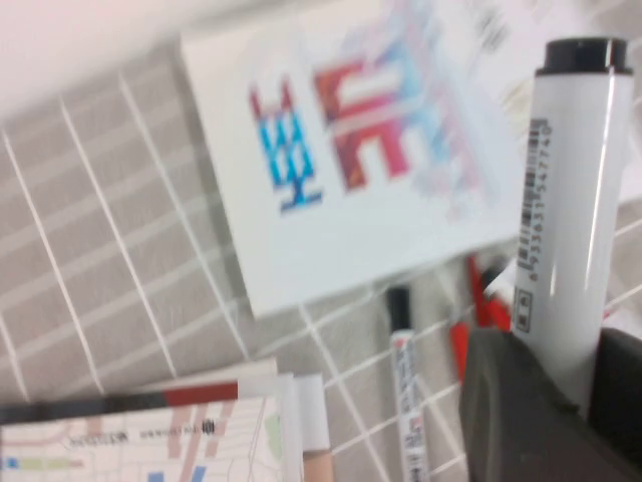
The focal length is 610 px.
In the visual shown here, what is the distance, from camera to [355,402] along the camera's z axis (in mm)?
401

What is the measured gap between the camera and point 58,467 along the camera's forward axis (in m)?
0.376

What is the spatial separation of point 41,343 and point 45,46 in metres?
0.210

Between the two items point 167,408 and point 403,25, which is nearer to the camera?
point 167,408

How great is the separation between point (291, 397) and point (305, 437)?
1.24 inches

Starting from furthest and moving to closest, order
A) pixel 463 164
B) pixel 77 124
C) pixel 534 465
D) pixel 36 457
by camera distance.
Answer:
pixel 77 124 > pixel 463 164 > pixel 36 457 > pixel 534 465

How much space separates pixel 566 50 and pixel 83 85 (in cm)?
45.5

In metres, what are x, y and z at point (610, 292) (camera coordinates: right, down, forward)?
(0.196, 0.029, 0.407)

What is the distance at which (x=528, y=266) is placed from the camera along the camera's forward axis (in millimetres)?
107

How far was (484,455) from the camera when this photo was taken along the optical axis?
0.101 metres

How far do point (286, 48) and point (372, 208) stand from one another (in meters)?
0.144

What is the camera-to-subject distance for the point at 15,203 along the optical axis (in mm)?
461

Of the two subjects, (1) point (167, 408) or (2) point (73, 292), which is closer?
(1) point (167, 408)

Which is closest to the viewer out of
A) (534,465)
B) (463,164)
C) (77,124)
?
(534,465)

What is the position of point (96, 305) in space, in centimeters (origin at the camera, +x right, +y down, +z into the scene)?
(-15.5, 4.0, 43.4)

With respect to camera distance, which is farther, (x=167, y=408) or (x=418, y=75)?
(x=418, y=75)

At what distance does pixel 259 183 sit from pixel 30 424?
0.216m

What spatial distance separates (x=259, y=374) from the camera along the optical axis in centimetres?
39.3

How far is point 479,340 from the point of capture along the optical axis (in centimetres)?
11.1

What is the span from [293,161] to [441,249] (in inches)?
4.86

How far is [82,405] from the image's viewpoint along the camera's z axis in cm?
40.9

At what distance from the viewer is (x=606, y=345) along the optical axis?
108 mm

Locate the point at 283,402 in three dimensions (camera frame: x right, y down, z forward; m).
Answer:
(-0.020, 0.096, 0.382)
